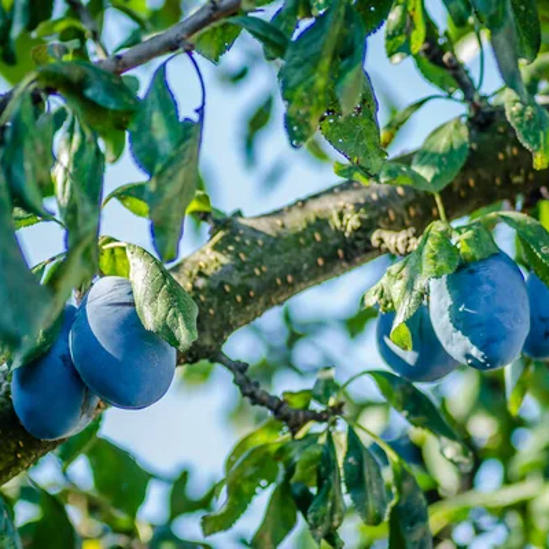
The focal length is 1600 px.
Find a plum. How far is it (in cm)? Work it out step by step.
Pixel: (52, 391)
Edges: (48, 439), (67, 305)
Apparent size = √((67 - 48)² + (439 - 305)²) = 135 px
True size ≈ 4.8 cm
Depth = focal length · true size / apparent size = 1600 · 4.8 / 135 = 56.9 cm
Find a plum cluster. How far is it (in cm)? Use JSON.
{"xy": [527, 325], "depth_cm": 59.2}
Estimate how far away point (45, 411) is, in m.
0.562
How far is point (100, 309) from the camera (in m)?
0.555
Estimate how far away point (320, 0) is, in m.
0.535
